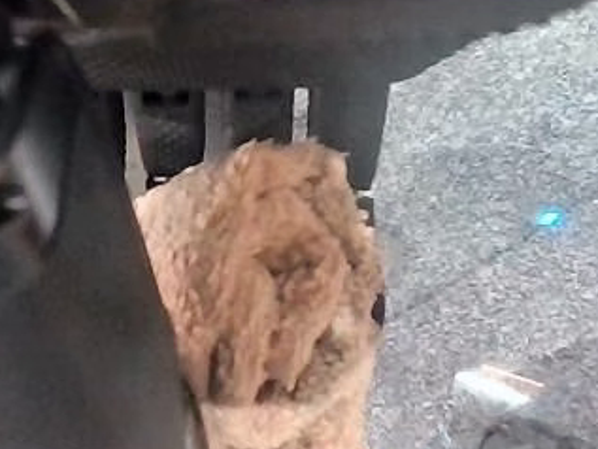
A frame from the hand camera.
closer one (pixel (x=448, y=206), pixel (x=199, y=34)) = pixel (x=199, y=34)
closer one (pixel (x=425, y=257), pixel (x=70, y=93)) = pixel (x=70, y=93)
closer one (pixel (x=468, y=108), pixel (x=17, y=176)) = pixel (x=17, y=176)
